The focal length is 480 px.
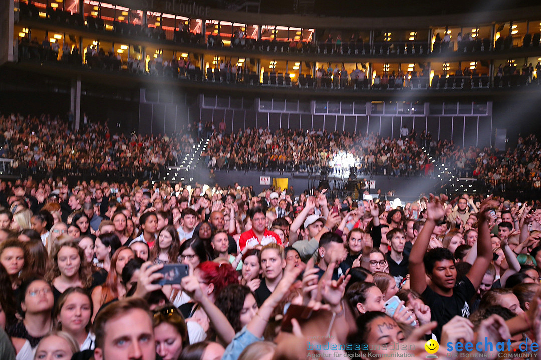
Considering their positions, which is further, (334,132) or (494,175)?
(334,132)

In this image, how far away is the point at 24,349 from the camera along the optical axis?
3.51 m

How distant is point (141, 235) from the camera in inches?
295

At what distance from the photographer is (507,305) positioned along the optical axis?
404 cm

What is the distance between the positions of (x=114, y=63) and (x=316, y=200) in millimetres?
22266

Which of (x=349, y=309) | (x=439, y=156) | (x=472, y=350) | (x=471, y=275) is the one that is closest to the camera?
(x=472, y=350)

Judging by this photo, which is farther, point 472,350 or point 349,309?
point 349,309

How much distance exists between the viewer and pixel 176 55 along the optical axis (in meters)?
34.4

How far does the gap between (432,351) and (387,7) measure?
121ft

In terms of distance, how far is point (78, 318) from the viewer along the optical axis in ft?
12.3

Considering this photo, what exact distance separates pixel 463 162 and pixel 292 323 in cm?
2691

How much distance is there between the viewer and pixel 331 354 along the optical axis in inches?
92.5

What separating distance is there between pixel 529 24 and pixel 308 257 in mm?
32930

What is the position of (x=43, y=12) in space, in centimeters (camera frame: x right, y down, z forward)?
(-1350, -996, 2880)

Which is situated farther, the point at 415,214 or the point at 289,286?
the point at 415,214

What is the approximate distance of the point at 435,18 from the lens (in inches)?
1326

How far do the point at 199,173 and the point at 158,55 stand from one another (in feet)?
38.0

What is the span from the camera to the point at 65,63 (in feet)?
93.6

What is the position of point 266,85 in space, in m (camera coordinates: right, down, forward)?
(-0.29, -6.46, 33.12)

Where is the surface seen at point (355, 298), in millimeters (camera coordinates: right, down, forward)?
(698, 968, 3957)

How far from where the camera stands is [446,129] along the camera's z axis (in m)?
34.1

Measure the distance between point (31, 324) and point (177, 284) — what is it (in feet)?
5.59

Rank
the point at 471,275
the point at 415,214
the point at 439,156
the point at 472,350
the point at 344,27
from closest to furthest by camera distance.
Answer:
the point at 472,350 < the point at 471,275 < the point at 415,214 < the point at 439,156 < the point at 344,27
